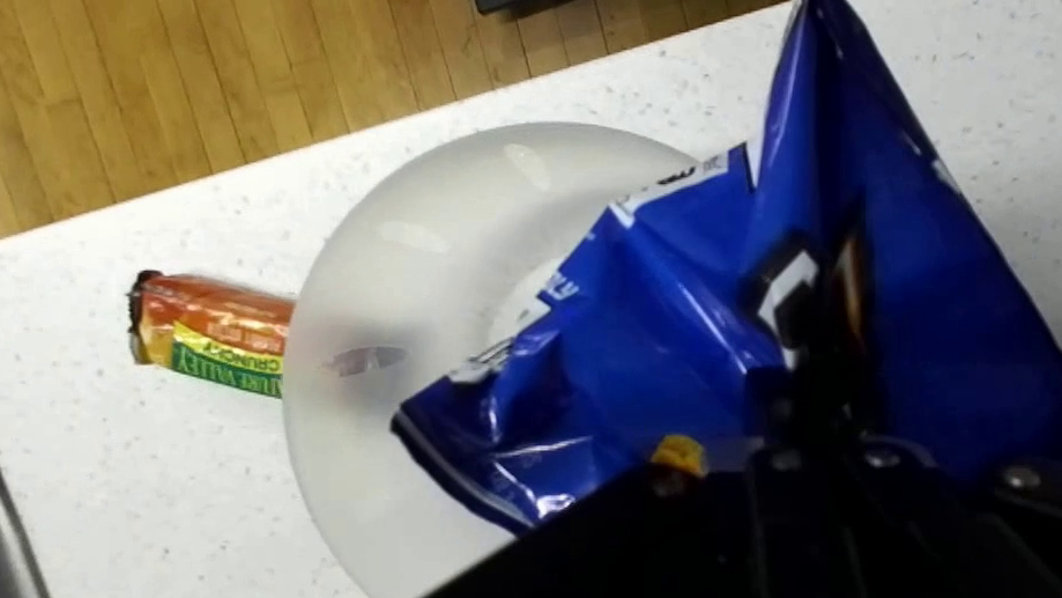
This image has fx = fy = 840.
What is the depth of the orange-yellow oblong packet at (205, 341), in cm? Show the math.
True size ≈ 4.4 cm
Edges: (196, 377), (220, 282)
Size in the image = √((220 - 196)² + (377 - 282)²) = 98 px
Distance from the camera = focal length × true size / size in the image = 840 × 4.4 / 98 = 37.7 cm
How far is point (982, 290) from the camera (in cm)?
15.6
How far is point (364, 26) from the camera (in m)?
1.253
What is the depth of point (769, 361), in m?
0.154
